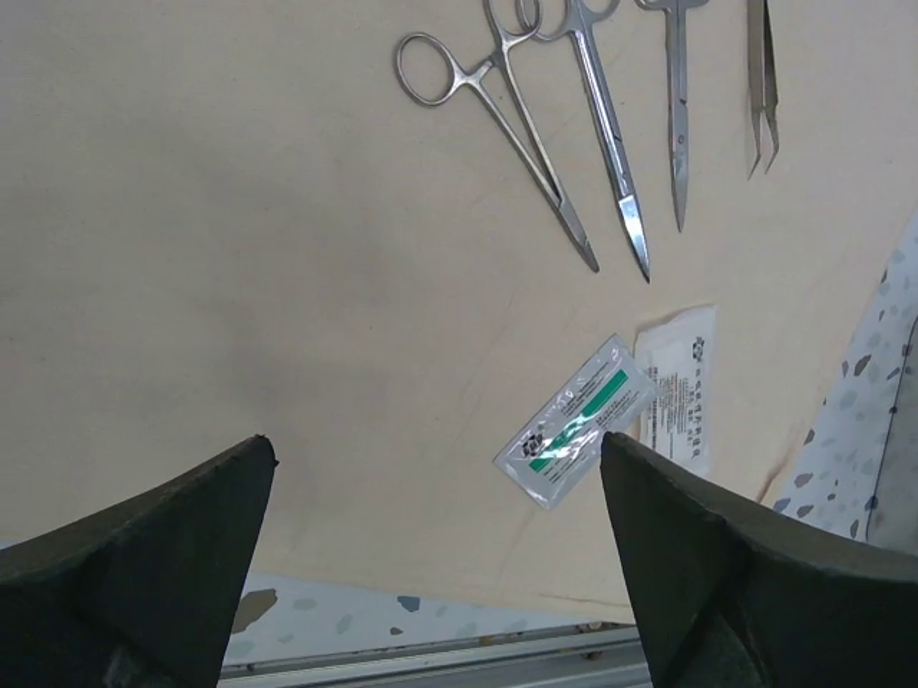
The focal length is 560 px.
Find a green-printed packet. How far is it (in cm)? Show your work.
Position in the image: (552, 452)
Edges: (521, 486), (635, 366)
Apparent span = √((635 - 521)² + (486 - 366)²) = 166 px
True span ≈ 9.1 cm
Depth = focal length × true span / apparent span = 560 × 9.1 / 166 = 30.7 cm
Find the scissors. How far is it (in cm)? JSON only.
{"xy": [542, 172], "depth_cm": 25.8}
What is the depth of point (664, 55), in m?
0.270
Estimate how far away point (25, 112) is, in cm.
17.7
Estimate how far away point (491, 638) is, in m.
0.329
